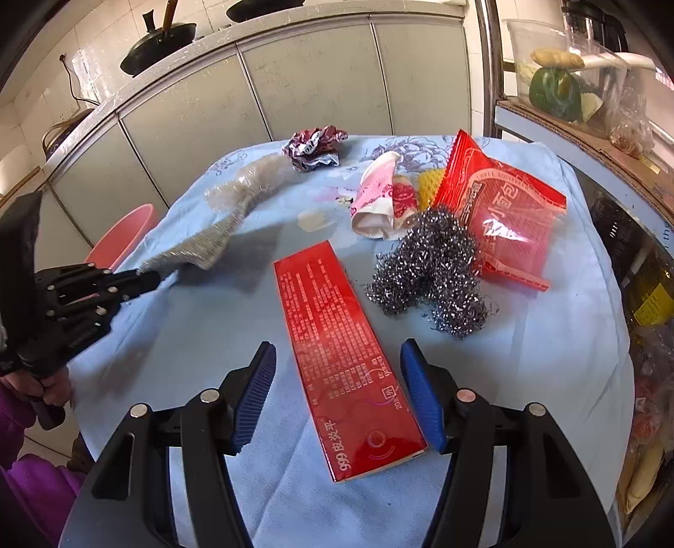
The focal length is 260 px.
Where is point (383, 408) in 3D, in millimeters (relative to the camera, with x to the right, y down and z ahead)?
(18, 54, 96)

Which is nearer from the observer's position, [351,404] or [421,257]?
[351,404]

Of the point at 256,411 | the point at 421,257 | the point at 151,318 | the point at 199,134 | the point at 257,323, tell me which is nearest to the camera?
the point at 256,411

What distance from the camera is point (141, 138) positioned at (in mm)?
513

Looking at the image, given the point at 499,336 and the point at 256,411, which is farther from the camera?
the point at 499,336

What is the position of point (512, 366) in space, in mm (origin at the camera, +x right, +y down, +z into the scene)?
(93, 47, 110)

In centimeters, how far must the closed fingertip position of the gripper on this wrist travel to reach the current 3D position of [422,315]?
5.4

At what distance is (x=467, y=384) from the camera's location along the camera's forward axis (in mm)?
112

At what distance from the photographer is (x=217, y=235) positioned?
189 millimetres

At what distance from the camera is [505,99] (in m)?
0.30

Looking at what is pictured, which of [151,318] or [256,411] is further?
[151,318]

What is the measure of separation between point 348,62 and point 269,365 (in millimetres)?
822

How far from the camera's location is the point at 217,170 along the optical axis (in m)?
0.35

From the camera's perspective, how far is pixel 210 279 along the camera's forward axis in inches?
8.19

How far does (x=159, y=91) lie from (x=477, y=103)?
1.09m

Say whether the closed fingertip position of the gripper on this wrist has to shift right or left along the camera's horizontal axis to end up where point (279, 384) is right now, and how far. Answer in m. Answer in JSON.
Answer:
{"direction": "left", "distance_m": 0.035}

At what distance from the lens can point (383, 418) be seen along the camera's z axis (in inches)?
3.67

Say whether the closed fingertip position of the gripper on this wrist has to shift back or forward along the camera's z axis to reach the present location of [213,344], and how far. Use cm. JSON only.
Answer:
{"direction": "forward", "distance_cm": 3.4}

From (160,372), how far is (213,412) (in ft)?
0.45

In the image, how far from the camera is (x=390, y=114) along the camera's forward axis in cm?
73.4

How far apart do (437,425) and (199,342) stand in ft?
0.55

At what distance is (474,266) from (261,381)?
0.11 m

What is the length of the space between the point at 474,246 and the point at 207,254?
181 millimetres

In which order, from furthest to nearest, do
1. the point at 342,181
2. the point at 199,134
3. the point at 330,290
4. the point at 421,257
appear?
the point at 199,134 → the point at 342,181 → the point at 330,290 → the point at 421,257

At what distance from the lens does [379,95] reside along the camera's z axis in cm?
67.4

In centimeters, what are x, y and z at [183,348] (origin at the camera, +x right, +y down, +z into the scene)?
(-11.7, 5.3, 16.6)

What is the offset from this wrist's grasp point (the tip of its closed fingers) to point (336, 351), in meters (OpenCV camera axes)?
(-0.002, -0.002, -0.010)
